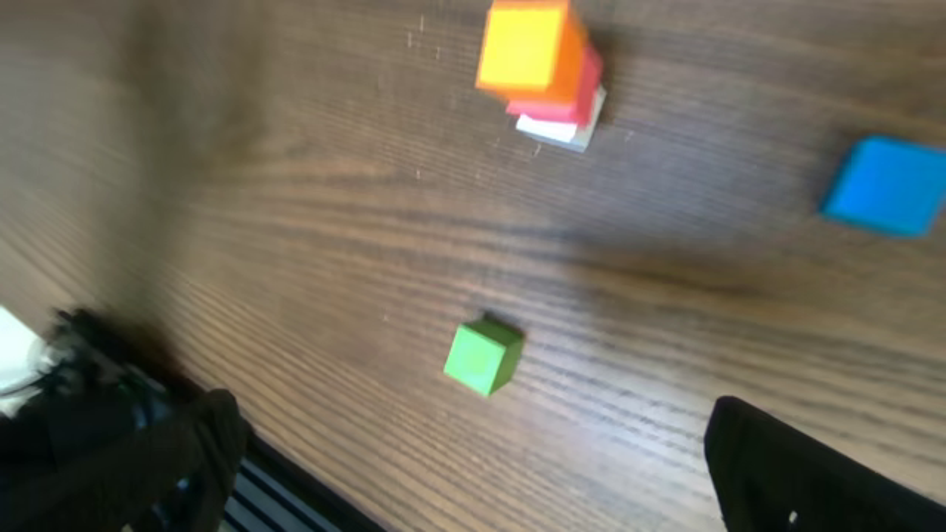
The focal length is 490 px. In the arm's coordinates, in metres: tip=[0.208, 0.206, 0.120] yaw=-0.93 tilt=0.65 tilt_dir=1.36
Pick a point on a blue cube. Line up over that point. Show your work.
Blue cube: at (884, 186)
Where the gripper would land: (608, 334)
Gap right in the image ~ 0.091 m
Gap up in the image ~ 0.058 m
Image right, in the arm's axes = (cos(yaw), sin(yaw)) = (cos(-0.93), sin(-0.93)) = (0.598, -0.802)
Image up, in the arm's axes = (-sin(yaw), cos(yaw)) = (0.802, 0.598)
Move = gap right * image right + gap up * image up = 0.091 * (0.598, -0.802) + 0.058 * (0.802, 0.598) = (0.101, -0.038) m
Goal = tip + move = (0.208, 0.206) + (0.101, -0.038) = (0.309, 0.168) m
Length of the move = sqrt(0.101**2 + (-0.038)**2) = 0.108 m
Lined up already (within 0.02 m)? 0.108 >= 0.02, so no
